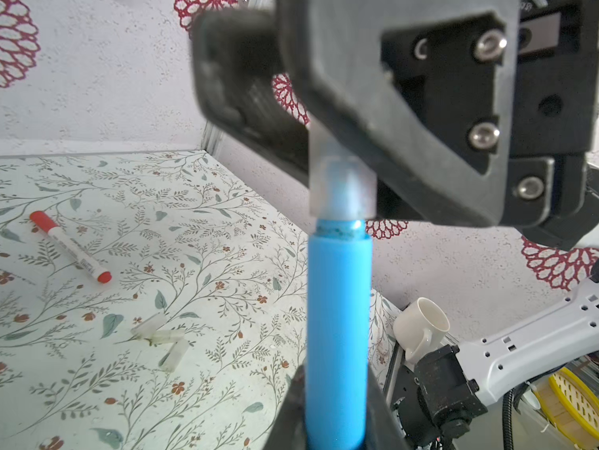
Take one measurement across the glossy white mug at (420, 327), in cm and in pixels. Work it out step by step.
Actual size ≈ 11.7 cm
Opposite edges: (398, 343), (443, 312)
Size in pixels = √((443 - 398)² + (343 - 312)²) = 55 px
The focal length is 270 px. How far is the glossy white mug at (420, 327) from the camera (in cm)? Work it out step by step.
Distance = focal length · actual size / size in pixels = 270 · 11.7 / 55 = 57.4 cm
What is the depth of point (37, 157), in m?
0.47
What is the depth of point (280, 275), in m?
0.55
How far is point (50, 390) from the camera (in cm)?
26.4
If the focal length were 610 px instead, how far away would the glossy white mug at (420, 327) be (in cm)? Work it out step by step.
Distance = focal length · actual size / size in pixels = 610 · 11.7 / 55 = 129.8 cm
